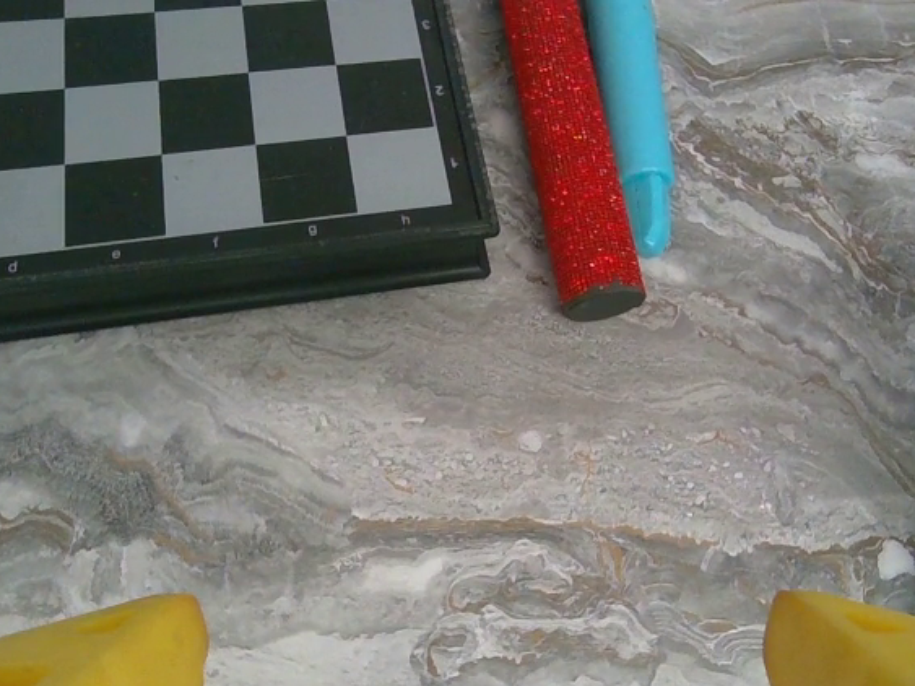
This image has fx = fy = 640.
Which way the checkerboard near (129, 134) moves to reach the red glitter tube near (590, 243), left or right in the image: right.
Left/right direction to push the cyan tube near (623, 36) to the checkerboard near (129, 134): left.
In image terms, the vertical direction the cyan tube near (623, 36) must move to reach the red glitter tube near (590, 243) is down.
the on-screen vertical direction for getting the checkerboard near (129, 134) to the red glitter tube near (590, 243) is down
